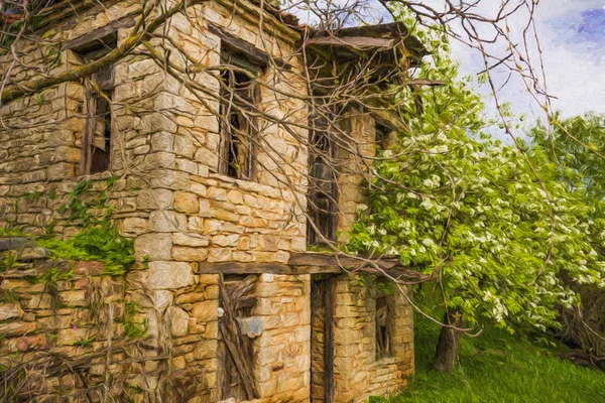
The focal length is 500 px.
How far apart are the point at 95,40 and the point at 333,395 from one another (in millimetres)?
5718

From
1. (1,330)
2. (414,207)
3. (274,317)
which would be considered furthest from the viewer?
(414,207)

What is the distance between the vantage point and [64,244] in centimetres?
477

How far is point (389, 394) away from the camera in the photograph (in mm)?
8164

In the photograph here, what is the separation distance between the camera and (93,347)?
4.44m

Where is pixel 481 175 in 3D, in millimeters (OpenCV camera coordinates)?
(2606, -374, 7223)

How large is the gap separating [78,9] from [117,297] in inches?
135

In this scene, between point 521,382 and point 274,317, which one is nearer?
point 274,317

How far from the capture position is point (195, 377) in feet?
16.3

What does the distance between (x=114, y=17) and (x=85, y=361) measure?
3606 millimetres

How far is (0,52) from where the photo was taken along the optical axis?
6.36 metres

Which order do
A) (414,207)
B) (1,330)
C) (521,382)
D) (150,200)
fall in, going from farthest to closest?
1. (521,382)
2. (414,207)
3. (150,200)
4. (1,330)

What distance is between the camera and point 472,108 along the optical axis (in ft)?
25.8

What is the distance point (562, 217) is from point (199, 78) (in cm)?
634

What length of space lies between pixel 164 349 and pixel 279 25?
13.3ft

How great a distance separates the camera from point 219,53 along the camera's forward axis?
5500 mm

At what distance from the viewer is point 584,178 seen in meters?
13.9

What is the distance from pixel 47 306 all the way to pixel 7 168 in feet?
9.03

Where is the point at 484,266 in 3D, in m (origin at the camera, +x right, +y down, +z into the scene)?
(2.47, 0.88, 6.74)

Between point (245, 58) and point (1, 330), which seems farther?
point (245, 58)

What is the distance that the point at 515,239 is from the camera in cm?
741

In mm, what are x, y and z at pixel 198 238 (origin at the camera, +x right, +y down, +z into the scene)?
(-1075, 379, 5109)
